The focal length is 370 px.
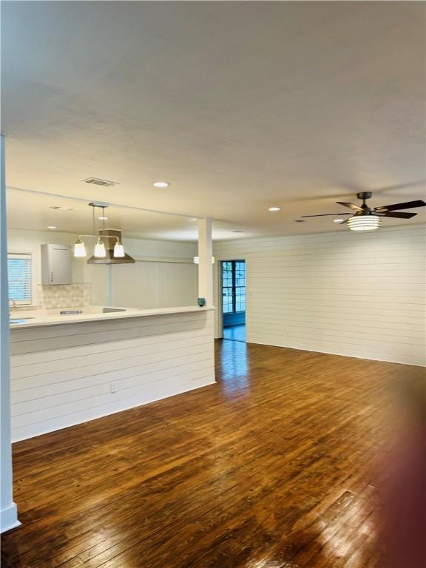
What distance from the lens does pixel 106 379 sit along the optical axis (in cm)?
436

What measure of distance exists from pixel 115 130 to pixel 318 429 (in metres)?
3.44

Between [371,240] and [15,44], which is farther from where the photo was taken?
[371,240]

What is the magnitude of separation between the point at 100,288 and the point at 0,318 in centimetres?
571

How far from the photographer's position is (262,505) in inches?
101

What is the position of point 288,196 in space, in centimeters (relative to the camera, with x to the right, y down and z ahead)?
(87, -102, 424)

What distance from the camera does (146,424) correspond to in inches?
160

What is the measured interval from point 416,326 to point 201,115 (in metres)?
6.16

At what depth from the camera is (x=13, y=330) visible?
3582 mm

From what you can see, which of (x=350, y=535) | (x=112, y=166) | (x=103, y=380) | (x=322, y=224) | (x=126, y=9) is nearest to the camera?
(x=126, y=9)

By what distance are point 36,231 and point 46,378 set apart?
4.20 meters

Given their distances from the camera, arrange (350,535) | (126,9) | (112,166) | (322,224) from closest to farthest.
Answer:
(126,9), (350,535), (112,166), (322,224)

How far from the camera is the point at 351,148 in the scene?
8.82ft

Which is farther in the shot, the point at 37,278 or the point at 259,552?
the point at 37,278

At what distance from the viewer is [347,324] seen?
754 cm

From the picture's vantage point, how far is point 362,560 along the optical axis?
203cm

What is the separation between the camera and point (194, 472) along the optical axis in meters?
3.02

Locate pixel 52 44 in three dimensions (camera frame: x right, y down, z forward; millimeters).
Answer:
(-640, -959, 1459)

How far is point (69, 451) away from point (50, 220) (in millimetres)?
3828

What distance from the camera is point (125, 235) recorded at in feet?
26.6

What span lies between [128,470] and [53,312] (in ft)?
15.7

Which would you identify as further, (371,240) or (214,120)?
(371,240)

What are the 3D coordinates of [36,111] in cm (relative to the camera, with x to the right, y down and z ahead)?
(-99, -97, 205)
